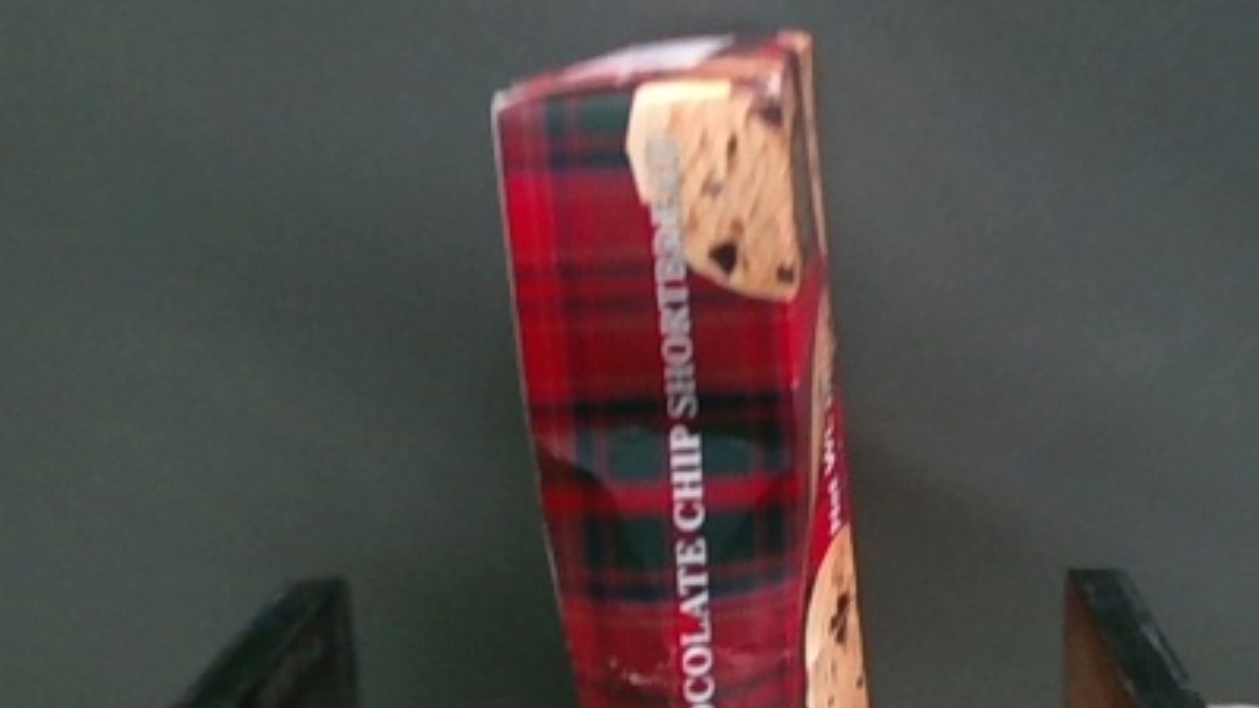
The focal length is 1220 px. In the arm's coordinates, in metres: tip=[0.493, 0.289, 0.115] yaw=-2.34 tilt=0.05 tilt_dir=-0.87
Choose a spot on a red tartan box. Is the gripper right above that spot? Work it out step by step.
Red tartan box: at (659, 162)
Where the gripper would land: (707, 517)
Error right in the image ≈ -0.006 m
Error up in the image ≈ 0.054 m
Image right, in the arm's axes = (cos(yaw), sin(yaw)) = (cos(-2.34), sin(-2.34)) = (-0.696, -0.718)
Image up, in the arm's axes = (-sin(yaw), cos(yaw)) = (0.718, -0.696)
Move = error right × image right + error up × image up = -0.006 × (-0.696, -0.718) + 0.054 × (0.718, -0.696) = (0.043, -0.033) m
Target = tip + move = (0.493, 0.289) + (0.043, -0.033) = (0.536, 0.256) m
Distance to move = √(0.043² + (-0.033)²) = 0.054 m
Lined up (within 0.02 m)? 0.054 ≥ 0.02, so no
